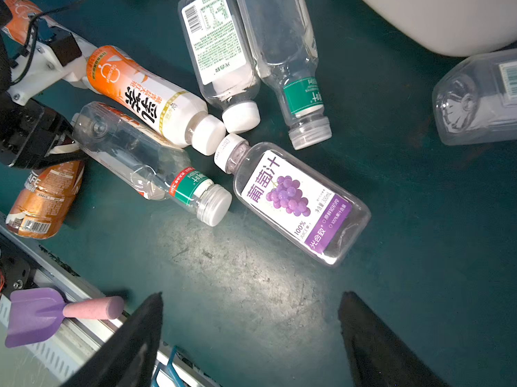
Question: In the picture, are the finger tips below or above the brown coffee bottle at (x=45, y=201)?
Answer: The finger tips appear below the brown coffee bottle at (x=45, y=201) in the picture.

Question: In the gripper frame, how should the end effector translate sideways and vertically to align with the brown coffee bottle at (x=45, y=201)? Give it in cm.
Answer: Go 25.7 centimeters left and 7.8 centimeters down.

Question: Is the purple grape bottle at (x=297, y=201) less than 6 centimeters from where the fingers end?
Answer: no

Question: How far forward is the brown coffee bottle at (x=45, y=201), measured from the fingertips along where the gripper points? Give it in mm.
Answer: 193 millimeters or so.

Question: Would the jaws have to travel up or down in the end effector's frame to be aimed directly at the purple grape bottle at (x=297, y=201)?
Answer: Move down.

